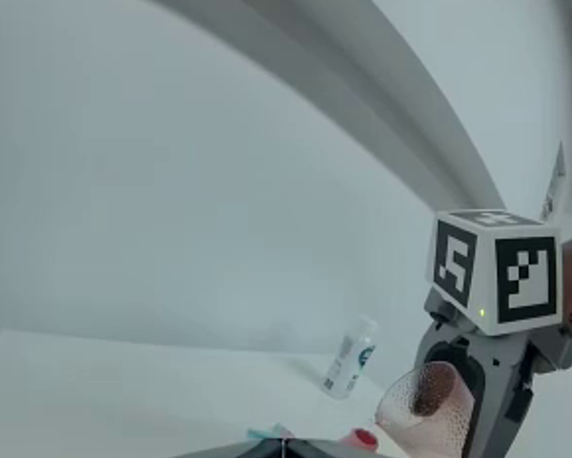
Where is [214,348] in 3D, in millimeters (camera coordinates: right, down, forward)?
(-163, 263, 615)

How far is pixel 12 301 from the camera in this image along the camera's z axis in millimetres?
381

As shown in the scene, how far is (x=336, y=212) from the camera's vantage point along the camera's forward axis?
746 mm

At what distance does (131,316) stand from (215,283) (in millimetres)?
180

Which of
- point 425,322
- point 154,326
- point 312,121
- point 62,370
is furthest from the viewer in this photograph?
point 425,322

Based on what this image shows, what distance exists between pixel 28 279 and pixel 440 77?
35.81 inches

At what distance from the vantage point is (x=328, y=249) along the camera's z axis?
0.755 meters

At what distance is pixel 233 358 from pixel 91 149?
47.0 centimetres

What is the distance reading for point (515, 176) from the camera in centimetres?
104.8

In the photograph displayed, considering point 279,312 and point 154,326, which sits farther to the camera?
point 279,312

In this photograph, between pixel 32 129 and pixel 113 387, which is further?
pixel 32 129

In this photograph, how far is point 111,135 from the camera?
17.57 inches

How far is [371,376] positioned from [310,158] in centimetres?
84.2

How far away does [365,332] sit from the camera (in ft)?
1.884

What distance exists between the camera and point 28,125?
1.220 ft

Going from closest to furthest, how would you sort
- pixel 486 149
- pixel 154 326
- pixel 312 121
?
pixel 154 326 < pixel 312 121 < pixel 486 149

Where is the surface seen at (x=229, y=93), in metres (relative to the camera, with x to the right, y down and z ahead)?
(-0.102, -0.253, 0.546)

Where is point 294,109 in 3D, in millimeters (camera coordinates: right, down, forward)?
(19, -252, 629)

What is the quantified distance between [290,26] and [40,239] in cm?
61.2

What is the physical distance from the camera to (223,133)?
0.553m

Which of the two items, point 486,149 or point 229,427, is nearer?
point 229,427

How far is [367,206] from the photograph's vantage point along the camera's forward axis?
809 mm

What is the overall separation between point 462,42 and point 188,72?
2.182 ft
